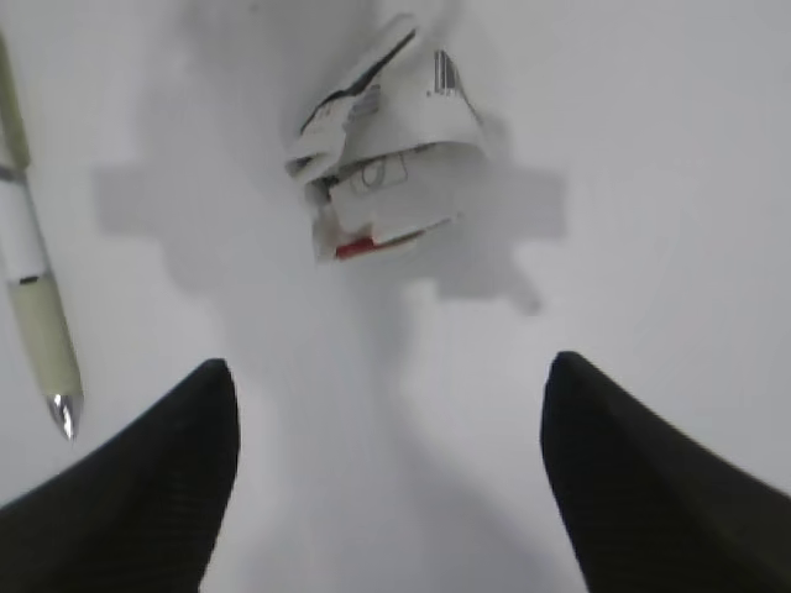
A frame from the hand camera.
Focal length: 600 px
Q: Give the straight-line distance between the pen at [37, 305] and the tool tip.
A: 13.1 cm
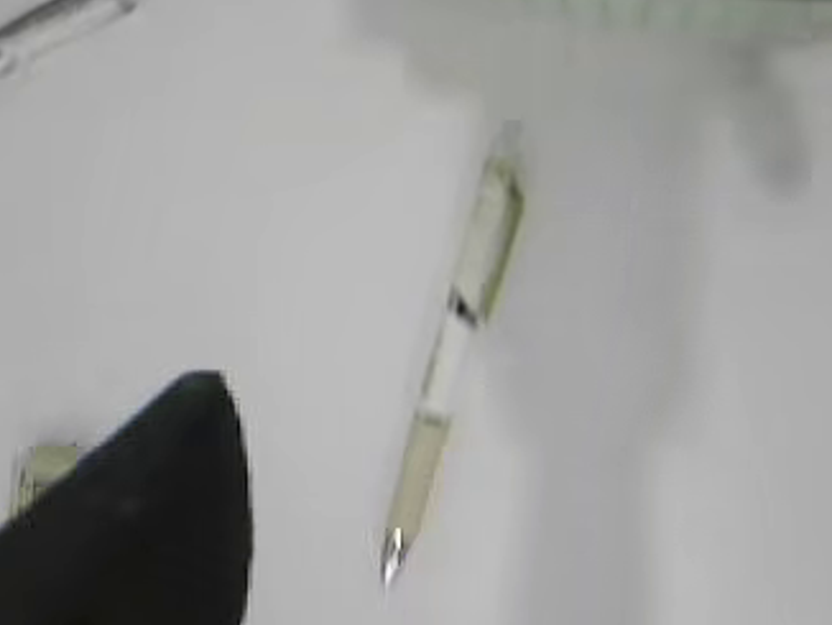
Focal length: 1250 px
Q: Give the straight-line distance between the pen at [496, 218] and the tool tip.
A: 27.9 cm
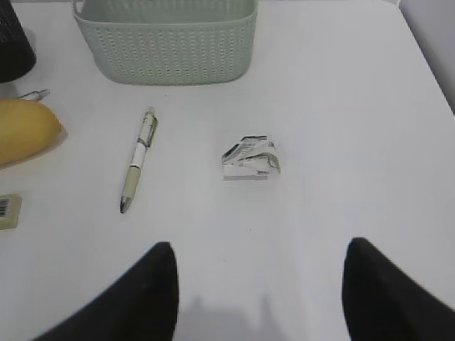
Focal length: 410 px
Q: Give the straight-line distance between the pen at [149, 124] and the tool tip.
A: 37.2 cm
